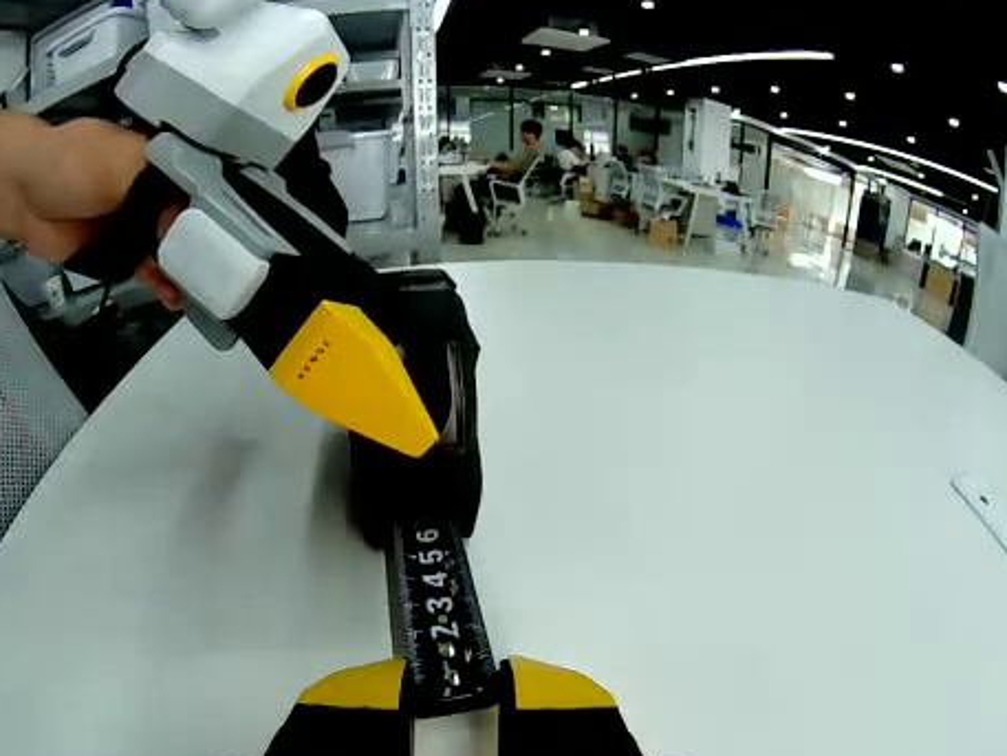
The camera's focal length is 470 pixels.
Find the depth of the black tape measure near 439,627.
The black tape measure near 439,627 sits about 0.120m away.

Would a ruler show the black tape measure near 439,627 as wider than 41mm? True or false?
False

